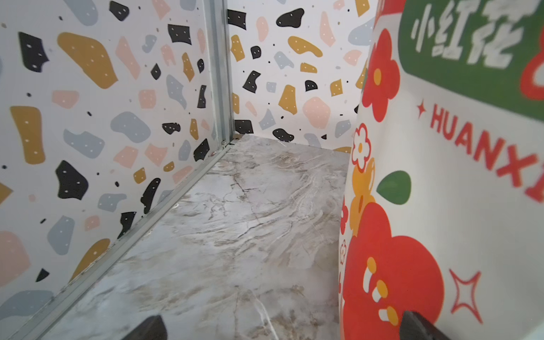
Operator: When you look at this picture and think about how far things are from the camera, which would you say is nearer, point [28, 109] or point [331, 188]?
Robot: point [28, 109]
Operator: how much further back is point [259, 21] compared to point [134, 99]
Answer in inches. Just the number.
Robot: 4.6
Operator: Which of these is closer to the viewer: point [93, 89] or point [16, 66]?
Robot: point [16, 66]
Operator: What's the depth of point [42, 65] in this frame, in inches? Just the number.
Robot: 9.7
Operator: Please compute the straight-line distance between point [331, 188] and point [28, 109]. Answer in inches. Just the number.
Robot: 13.9
